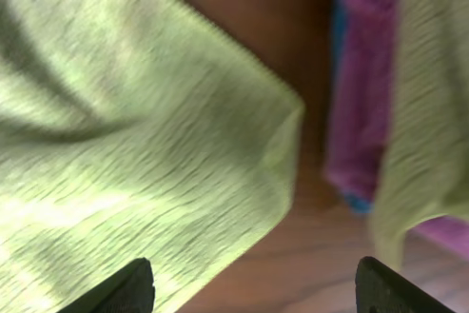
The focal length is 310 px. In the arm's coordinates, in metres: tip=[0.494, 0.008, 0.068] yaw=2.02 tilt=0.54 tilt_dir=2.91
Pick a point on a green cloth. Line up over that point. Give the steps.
Green cloth: pixel (125, 120)
Spot straight below the gripper: (201, 232)
Offset right in the image: about -0.038 m
Offset up in the image: about 0.058 m
Image right, in the arm's axes = (cos(yaw), sin(yaw)) = (cos(2.02), sin(2.02)) = (-0.434, 0.901)
Image up, in the arm's axes = (-sin(yaw), cos(yaw)) = (-0.901, -0.434)
Move = offset right * image right + offset up * image up = -0.038 * (-0.434, 0.901) + 0.058 * (-0.901, -0.434) = (-0.036, -0.059) m
New position = tip + move = (0.494, 0.008) + (-0.036, -0.059) = (0.458, -0.051) m
Length of the move = sqrt((-0.036)^2 + (-0.059)^2) = 0.069 m
Lined up before moving (within 0.02 m)? 0.069 >= 0.02, so no
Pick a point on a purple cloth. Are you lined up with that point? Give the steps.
Purple cloth: pixel (360, 122)
Spot straight below the gripper: (201, 232)
Offset right in the image: about 0.082 m
Offset up in the image: about 0.060 m
Image right, in the arm's axes = (cos(yaw), sin(yaw)) = (cos(2.02), sin(2.02)) = (-0.434, 0.901)
Image up, in the arm's axes = (-sin(yaw), cos(yaw)) = (-0.901, -0.434)
Move = offset right * image right + offset up * image up = 0.082 * (-0.434, 0.901) + 0.060 * (-0.901, -0.434) = (-0.090, 0.048) m
New position = tip + move = (0.494, 0.008) + (-0.090, 0.048) = (0.404, 0.056) m
Length of the move = sqrt((-0.090)^2 + 0.048^2) = 0.102 m
Lined up (within 0.02 m)? 0.102 >= 0.02, so no
